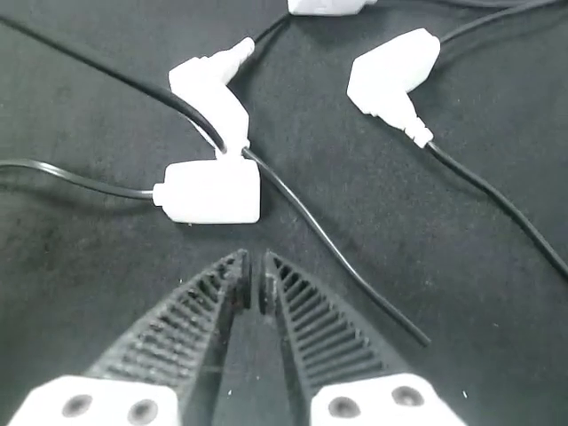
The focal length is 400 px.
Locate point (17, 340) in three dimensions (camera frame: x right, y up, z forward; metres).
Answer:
(-0.131, -0.067, 0.202)

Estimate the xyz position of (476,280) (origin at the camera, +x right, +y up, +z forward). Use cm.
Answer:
(9.7, -3.6, 19.9)

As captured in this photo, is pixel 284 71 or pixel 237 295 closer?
pixel 237 295

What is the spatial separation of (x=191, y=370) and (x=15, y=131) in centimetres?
22.5

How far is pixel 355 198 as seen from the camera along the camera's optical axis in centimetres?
21.6

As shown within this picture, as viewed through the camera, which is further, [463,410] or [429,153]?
[429,153]

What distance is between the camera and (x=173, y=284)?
8.12 inches

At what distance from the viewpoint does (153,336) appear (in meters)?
0.090

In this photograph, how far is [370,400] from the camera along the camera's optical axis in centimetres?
7.6

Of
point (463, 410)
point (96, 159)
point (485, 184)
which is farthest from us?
point (96, 159)

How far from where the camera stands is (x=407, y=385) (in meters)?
0.078

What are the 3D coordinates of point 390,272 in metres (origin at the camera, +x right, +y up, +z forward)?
(0.056, -0.033, 0.202)

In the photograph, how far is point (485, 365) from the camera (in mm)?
186

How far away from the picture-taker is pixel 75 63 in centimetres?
25.3

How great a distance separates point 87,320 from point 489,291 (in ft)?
0.652

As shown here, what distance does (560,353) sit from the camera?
0.186 meters

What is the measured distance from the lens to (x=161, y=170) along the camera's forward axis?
227 millimetres

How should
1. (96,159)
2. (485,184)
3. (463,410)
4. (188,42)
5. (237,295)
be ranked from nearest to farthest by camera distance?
(237,295) < (463,410) < (485,184) < (96,159) < (188,42)

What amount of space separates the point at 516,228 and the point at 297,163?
117 mm

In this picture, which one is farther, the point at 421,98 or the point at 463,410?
the point at 421,98

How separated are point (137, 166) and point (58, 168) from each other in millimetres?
44

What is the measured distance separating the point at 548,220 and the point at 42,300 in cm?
26.2

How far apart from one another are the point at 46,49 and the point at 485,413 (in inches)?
12.53
